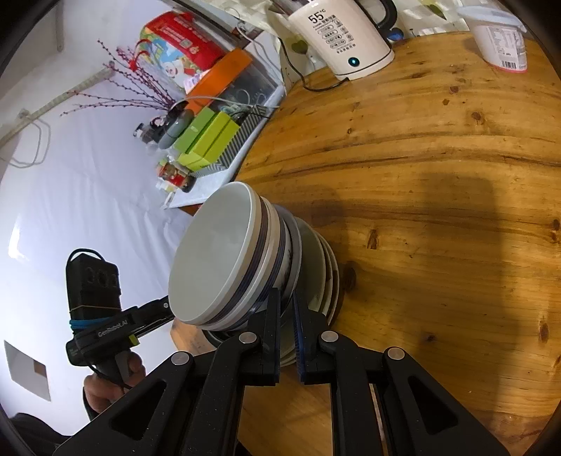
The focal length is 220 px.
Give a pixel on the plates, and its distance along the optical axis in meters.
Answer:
[322,266], 0.158 meters

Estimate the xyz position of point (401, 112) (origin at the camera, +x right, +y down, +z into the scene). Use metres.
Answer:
(0.151, -0.158, 0.204)

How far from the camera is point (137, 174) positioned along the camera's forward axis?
3.002 ft

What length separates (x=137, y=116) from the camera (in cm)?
82.3

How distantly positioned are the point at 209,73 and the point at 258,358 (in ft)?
2.24

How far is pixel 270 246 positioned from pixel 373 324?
3.87 inches

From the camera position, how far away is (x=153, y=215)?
1010 mm

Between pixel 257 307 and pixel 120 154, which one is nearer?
pixel 257 307

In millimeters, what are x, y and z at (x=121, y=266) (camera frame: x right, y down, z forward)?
(-857, 151, 929)

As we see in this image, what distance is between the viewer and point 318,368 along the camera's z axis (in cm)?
6.3

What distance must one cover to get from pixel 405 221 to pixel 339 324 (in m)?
0.10

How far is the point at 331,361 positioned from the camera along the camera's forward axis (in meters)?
0.07

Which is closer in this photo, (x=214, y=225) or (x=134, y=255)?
(x=214, y=225)

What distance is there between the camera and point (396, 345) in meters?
0.12

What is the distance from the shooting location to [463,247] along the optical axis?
11.4 centimetres

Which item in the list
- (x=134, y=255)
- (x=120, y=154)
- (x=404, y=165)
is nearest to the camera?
(x=404, y=165)

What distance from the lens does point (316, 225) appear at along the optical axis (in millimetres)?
228

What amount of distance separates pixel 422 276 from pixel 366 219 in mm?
76
